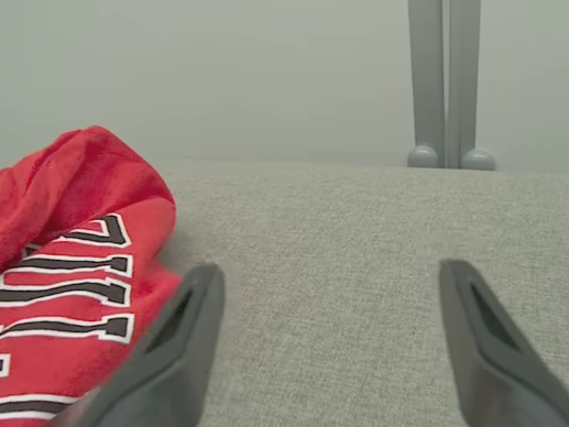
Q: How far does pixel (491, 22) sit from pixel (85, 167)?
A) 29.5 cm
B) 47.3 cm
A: B
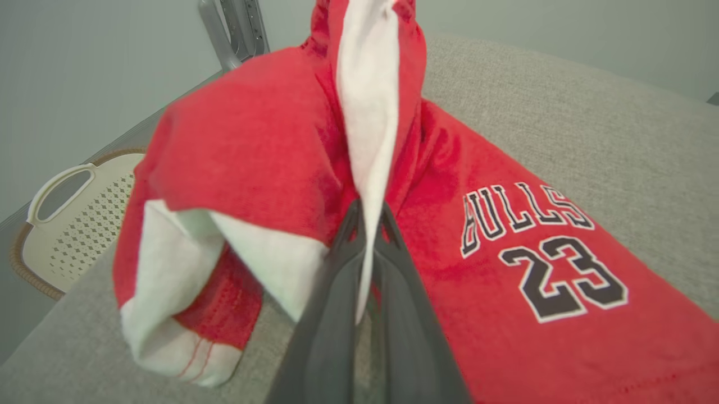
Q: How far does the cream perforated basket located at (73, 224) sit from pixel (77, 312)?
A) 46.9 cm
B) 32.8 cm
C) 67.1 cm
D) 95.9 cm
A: A
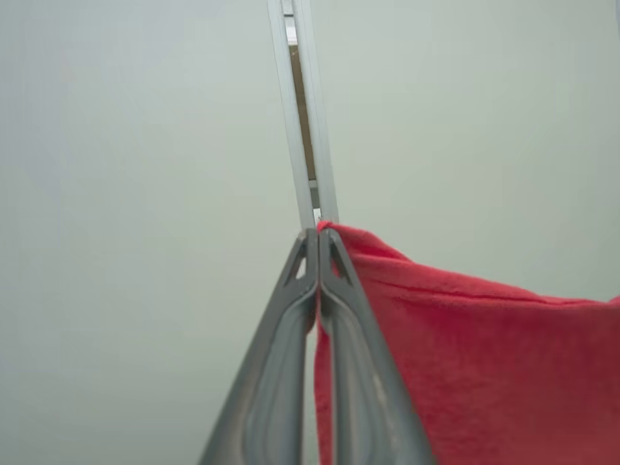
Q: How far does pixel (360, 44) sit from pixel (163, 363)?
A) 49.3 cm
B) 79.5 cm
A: B
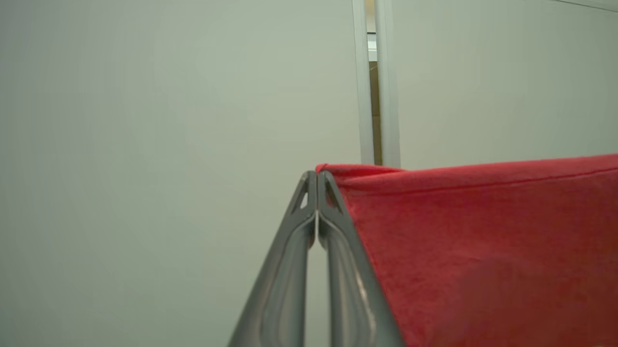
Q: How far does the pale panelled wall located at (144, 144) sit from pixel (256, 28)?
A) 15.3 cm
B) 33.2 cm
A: B
